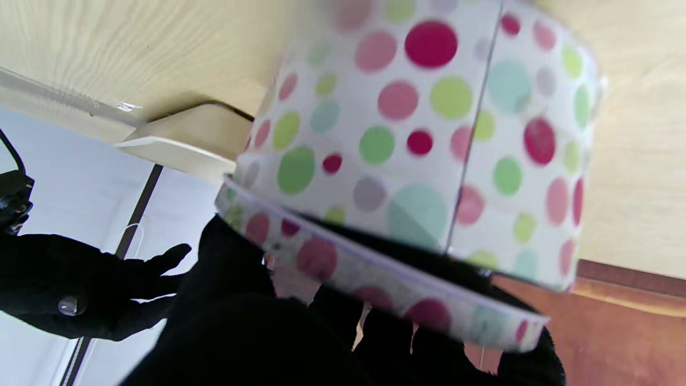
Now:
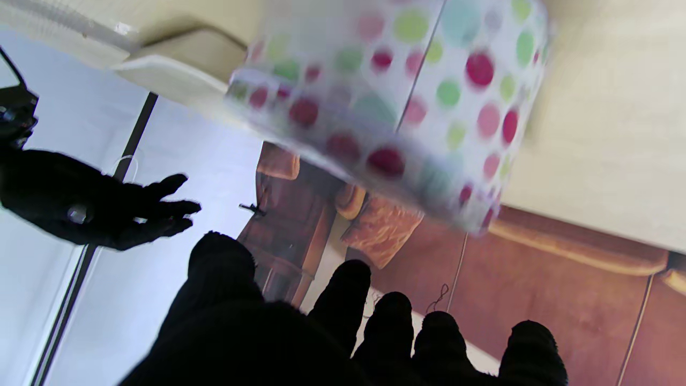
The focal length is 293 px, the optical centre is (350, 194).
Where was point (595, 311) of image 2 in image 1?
[651, 363]
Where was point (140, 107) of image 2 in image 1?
[146, 175]
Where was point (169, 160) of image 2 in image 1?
[175, 226]
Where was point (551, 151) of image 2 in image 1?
[593, 200]
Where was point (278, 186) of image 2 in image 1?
hidden
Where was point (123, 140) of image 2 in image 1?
[129, 209]
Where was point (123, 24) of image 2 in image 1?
[126, 104]
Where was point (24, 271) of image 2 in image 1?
[17, 358]
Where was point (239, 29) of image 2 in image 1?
[244, 101]
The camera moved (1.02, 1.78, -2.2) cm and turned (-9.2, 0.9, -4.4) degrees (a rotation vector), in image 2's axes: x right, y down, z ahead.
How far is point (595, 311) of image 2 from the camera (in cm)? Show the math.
Same point in image 1: (651, 363)
Lens distortion: too large to triangulate
Depth ≈ 52.6 cm
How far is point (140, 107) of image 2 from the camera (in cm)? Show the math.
Same point in image 1: (146, 175)
Lens distortion: small
Corrected for the turn = (146, 175) rotated by (9.2, -0.9, 4.4) degrees = (137, 110)
Shift in x = 137 - 140 = -3 px, too small to triangulate
Depth ≈ 90.6 cm
